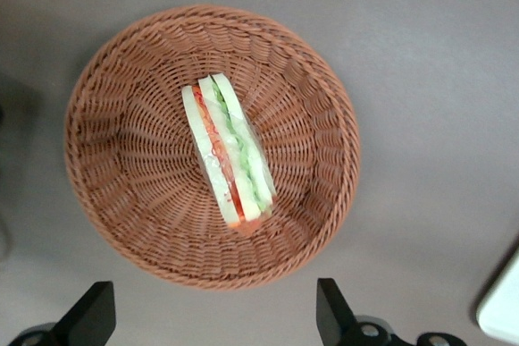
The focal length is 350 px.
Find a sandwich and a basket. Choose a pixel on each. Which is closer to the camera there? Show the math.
Sandwich: pixel (229, 152), depth ≈ 29.8 cm
Basket: pixel (109, 191), depth ≈ 38.1 cm
Comparison: 29.8 < 38.1
Closer: sandwich
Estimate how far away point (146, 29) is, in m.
0.30
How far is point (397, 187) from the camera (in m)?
0.40
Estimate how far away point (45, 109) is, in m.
0.38
